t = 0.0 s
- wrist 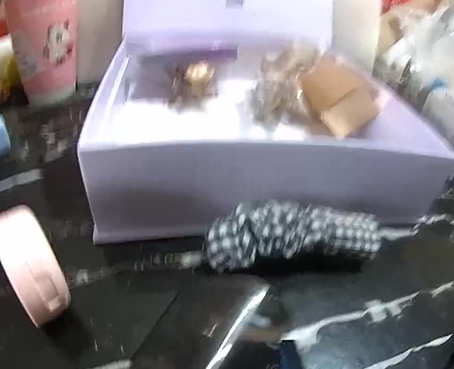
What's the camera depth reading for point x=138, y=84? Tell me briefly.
Roughly 304 mm from the viewpoint.
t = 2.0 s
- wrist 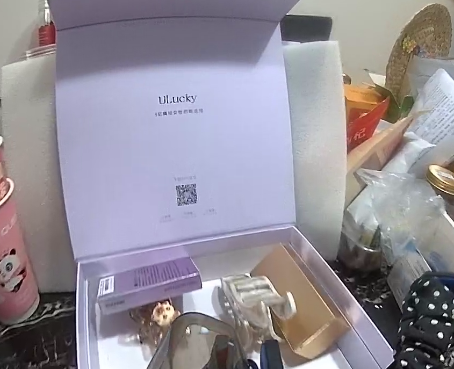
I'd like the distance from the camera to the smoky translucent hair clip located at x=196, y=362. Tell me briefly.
Approximately 92 mm.
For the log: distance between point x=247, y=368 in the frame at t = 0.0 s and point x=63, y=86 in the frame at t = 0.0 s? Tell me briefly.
About 344 mm.
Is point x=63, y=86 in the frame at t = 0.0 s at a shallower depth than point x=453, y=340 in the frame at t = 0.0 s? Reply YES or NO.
NO
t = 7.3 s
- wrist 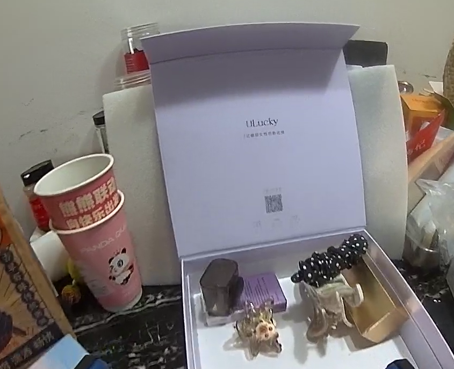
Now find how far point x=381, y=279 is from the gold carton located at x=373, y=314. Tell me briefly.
About 57 mm, straight-line.
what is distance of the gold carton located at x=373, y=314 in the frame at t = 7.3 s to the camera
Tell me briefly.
Looks like 276 mm.
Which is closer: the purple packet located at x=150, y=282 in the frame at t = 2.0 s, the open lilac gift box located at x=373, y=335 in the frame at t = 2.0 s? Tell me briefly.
I'd say the open lilac gift box.
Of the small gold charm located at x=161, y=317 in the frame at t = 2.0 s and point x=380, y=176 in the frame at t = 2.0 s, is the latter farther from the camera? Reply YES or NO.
YES
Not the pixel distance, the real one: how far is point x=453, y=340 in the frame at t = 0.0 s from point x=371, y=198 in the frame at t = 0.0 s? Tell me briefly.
My estimate is 99 mm.
